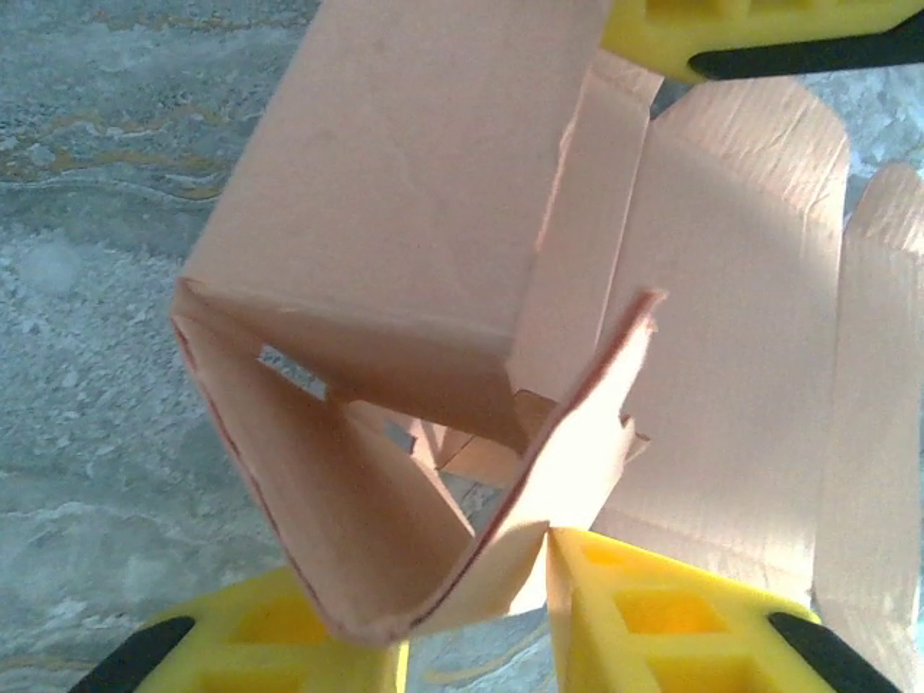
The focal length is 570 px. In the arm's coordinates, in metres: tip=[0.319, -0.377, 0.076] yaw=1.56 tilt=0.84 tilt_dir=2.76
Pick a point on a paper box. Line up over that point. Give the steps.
Paper box: at (456, 210)
Where the gripper would land: (393, 551)
Gap right in the picture ≈ -0.019 m (as if seen from straight overhead; perspective puts the point's pixel right of the landing spot)
Gap up in the picture ≈ 0.036 m
Picture right, in the arm's axes = (cos(yaw), sin(yaw)) = (cos(1.56), sin(1.56)) = (0.011, 1.000)
Picture up, in the arm's axes = (-sin(yaw), cos(yaw)) = (-1.000, 0.011)
Move = gap right · picture right + gap up · picture up = -0.019 · (0.011, 1.000) + 0.036 · (-1.000, 0.011) = (-0.036, -0.019) m
Goal = tip + move = (0.319, -0.377) + (-0.036, -0.019) = (0.283, -0.396) m
Distance to move = √((-0.036)² + (-0.019)²) = 0.041 m
Lined up already (within 0.02 m)? 0.041 ≥ 0.02, so no
